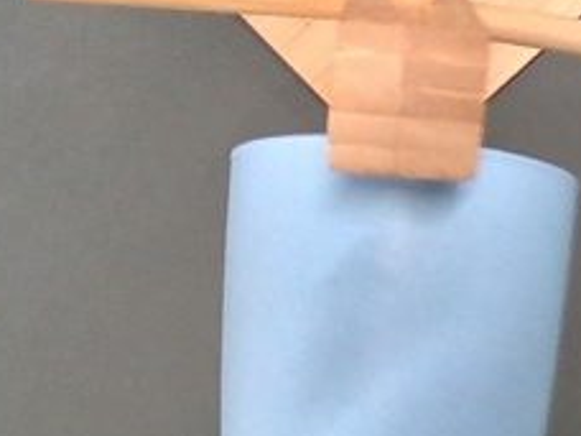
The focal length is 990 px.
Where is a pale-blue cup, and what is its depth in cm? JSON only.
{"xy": [391, 304], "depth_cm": 18.2}
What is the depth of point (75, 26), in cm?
49.8
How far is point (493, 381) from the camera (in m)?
0.190
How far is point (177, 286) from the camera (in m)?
0.540
